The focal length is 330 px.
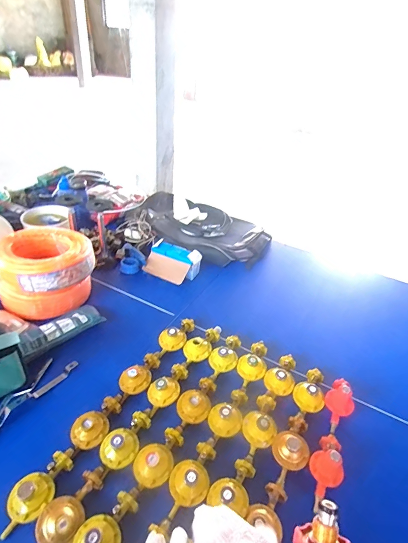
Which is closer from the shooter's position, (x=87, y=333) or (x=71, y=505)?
(x=71, y=505)

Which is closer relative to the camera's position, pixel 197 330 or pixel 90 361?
pixel 90 361

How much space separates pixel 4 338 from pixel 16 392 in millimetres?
212

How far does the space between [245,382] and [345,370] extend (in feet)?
1.113

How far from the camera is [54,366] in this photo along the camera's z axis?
0.943 m

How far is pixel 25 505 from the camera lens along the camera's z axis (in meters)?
0.630

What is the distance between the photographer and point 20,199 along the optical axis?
176.3 cm

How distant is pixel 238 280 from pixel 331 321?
38.8cm

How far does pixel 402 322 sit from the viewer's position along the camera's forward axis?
1328 millimetres

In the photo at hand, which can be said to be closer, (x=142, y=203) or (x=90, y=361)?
(x=90, y=361)

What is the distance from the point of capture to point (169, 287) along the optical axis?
1.312 meters

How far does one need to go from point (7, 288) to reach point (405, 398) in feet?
4.100

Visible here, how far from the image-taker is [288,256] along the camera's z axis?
1.612m

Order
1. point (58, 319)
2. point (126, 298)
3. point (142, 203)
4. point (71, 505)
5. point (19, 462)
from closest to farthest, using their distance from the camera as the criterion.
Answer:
point (71, 505), point (19, 462), point (58, 319), point (126, 298), point (142, 203)

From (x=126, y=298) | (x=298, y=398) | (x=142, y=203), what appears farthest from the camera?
(x=142, y=203)

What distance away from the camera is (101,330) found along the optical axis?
106.4cm

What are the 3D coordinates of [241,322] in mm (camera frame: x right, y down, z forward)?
(135, 182, 1194)

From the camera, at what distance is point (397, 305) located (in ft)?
4.829

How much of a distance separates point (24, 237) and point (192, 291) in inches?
24.69

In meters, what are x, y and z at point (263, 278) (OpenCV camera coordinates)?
(0.249, 0.028, 1.403)

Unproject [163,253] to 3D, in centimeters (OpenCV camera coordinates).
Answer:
(-16.3, -7.3, 135.8)

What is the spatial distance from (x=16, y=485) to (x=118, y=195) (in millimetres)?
1435

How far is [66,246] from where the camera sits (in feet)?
3.785
